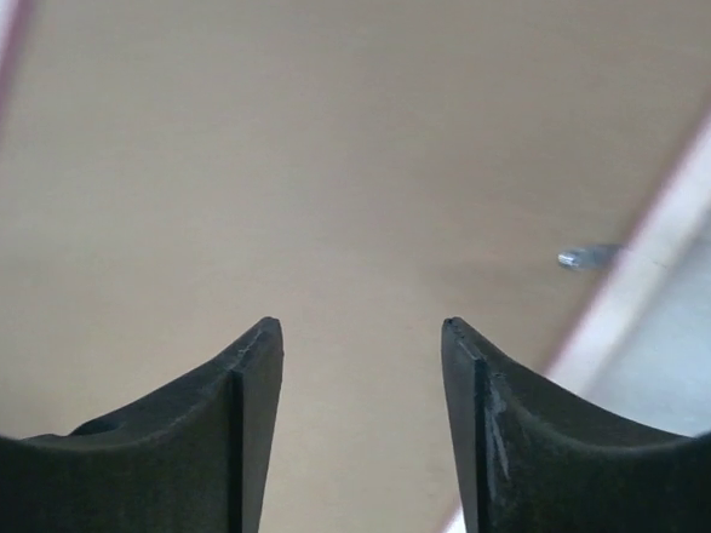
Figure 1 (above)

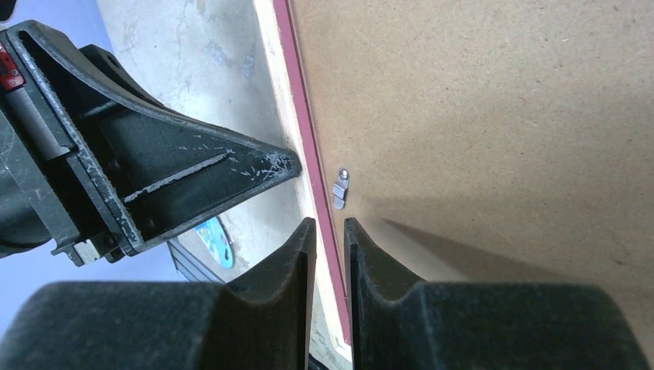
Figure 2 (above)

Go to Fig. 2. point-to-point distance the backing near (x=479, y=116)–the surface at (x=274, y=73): 4 inches.
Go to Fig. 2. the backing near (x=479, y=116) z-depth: 4 inches.
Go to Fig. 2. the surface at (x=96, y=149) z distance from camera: 5 inches.
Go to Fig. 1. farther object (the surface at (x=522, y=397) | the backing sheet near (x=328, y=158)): The backing sheet near (x=328, y=158).
